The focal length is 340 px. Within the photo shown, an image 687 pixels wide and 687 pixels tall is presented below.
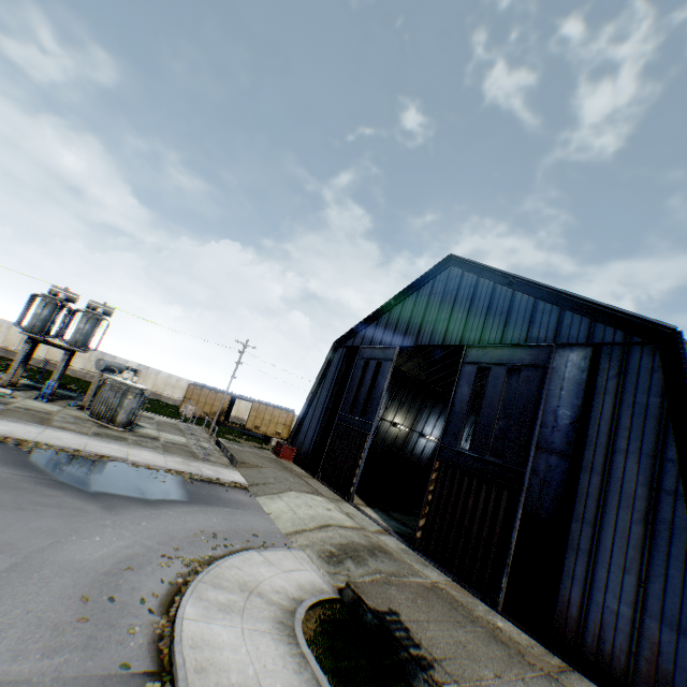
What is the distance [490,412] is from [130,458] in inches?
691

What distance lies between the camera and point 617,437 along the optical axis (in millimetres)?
11820

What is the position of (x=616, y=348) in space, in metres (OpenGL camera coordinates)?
(10.26, -0.18, -12.90)

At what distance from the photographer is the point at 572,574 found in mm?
11367

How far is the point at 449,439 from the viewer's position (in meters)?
17.2

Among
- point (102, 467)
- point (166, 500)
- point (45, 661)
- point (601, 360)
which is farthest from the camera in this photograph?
point (102, 467)

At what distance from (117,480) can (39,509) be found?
423cm

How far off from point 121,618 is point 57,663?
1.48 metres

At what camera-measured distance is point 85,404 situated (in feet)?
78.3

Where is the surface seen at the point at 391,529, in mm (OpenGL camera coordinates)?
(2575, -10039, -18516)

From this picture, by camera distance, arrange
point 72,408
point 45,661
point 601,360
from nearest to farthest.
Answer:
point 45,661, point 601,360, point 72,408

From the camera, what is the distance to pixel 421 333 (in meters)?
22.3

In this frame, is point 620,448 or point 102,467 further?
point 102,467

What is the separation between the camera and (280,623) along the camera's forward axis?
848cm

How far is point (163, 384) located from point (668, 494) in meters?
46.4

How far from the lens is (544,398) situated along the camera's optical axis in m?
14.3

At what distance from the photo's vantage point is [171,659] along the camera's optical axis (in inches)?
261

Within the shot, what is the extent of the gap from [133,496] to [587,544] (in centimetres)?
1635

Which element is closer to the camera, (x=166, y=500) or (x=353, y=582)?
(x=353, y=582)

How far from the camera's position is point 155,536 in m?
10.9

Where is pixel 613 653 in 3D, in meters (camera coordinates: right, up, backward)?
(7.81, -8.96, -9.94)

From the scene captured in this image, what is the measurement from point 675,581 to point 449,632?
6.41 metres
